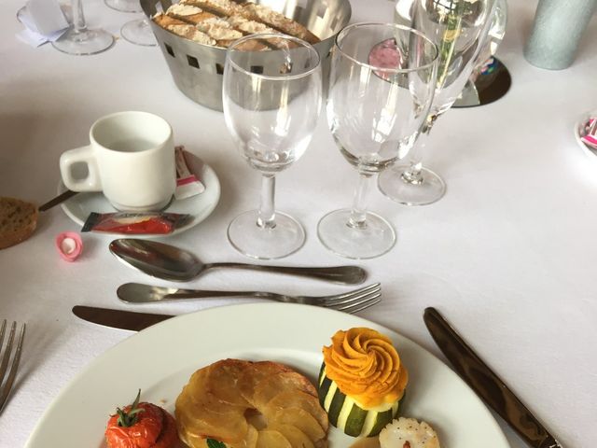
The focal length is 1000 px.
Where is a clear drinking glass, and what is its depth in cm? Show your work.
Location: (375, 120)
Endpoints: (351, 257), (390, 23)
Apparent size = sqrt((390 - 351)**2 + (257 - 23)**2) = 237 px
Real size ~ 15.8 cm
Depth = focal length * real size / apparent size = 1000 * 15.8 / 237 = 66.7 cm
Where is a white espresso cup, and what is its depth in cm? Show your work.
Location: (126, 161)
Endpoints: (60, 161), (173, 161)
Apparent size = 173 - 60 = 113 px
Real size ~ 7.9 cm
Depth = focal length * real size / apparent size = 1000 * 7.9 / 113 = 69.9 cm
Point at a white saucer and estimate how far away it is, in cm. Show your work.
Location: (183, 205)
Endpoints: (63, 207), (218, 196)
Apparent size = sqrt((218 - 63)**2 + (207 - 196)**2) = 155 px
Real size ~ 11.0 cm
Depth = focal length * real size / apparent size = 1000 * 11.0 / 155 = 71.0 cm
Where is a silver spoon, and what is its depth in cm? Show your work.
Location: (192, 266)
Endpoints: (110, 251), (366, 277)
Apparent size = sqrt((366 - 110)**2 + (277 - 251)**2) = 257 px
Real size ~ 17.3 cm
Depth = focal length * real size / apparent size = 1000 * 17.3 / 257 = 67.3 cm
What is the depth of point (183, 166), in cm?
73.7
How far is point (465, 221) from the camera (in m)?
0.74
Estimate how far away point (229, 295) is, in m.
0.66
